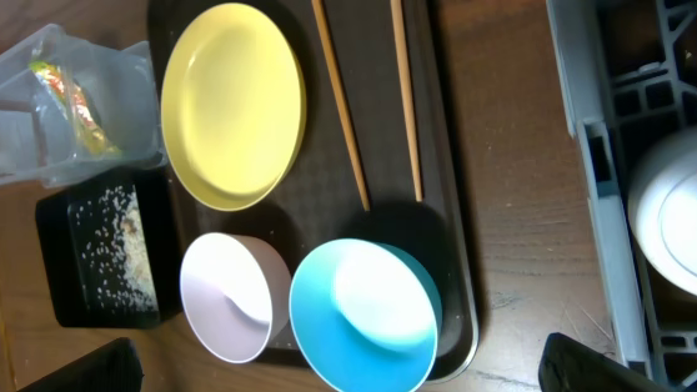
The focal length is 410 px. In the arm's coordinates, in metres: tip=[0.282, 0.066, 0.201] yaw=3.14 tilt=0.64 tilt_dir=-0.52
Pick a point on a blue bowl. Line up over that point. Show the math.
Blue bowl: at (365, 301)
Where the gripper would land: (506, 243)
Error right in the image ≈ -0.104 m
Error up in the image ≈ -0.058 m
Image right, in the arm's axes = (cos(yaw), sin(yaw)) = (cos(3.14), sin(3.14)) = (-1.000, 0.002)
Image up, in the arm's axes = (-sin(yaw), cos(yaw)) = (-0.002, -1.000)
Move = error right × image right + error up × image up = -0.104 × (-1.000, 0.002) + (-0.058) × (-0.002, -1.000) = (0.104, 0.058) m
Target = tip + move = (0.282, 0.066) + (0.104, 0.058) = (0.386, 0.124) m
Length of the move = √(0.104² + 0.058²) = 0.119 m
Lined up already (within 0.02 m)? 0.119 ≥ 0.02, so no
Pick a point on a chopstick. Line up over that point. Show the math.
Chopstick: at (324, 30)
Where the gripper would land: (506, 243)
Error right in the image ≈ -0.141 m
Error up in the image ≈ 0.158 m
Image right, in the arm's axes = (cos(yaw), sin(yaw)) = (cos(3.14), sin(3.14)) = (-1.000, 0.002)
Image up, in the arm's axes = (-sin(yaw), cos(yaw)) = (-0.002, -1.000)
Move = error right × image right + error up × image up = -0.141 × (-1.000, 0.002) + 0.158 × (-0.002, -1.000) = (0.141, -0.158) m
Target = tip + move = (0.282, 0.066) + (0.141, -0.158) = (0.423, -0.092) m
Length of the move = √(0.141² + (-0.158)²) = 0.212 m
Lined up already (within 0.02 m)? 0.212 ≥ 0.02, so no
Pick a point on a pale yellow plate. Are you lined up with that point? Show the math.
Pale yellow plate: at (231, 91)
Where the gripper would land: (506, 243)
Error right in the image ≈ -0.248 m
Error up in the image ≈ 0.122 m
Image right, in the arm's axes = (cos(yaw), sin(yaw)) = (cos(3.14), sin(3.14)) = (-1.000, 0.002)
Image up, in the arm's axes = (-sin(yaw), cos(yaw)) = (-0.002, -1.000)
Move = error right × image right + error up × image up = -0.248 × (-1.000, 0.002) + 0.122 × (-0.002, -1.000) = (0.248, -0.122) m
Target = tip + move = (0.282, 0.066) + (0.248, -0.122) = (0.530, -0.056) m
Length of the move = √(0.248² + (-0.122)²) = 0.276 m
Lined up (within 0.02 m)? 0.276 ≥ 0.02, so no
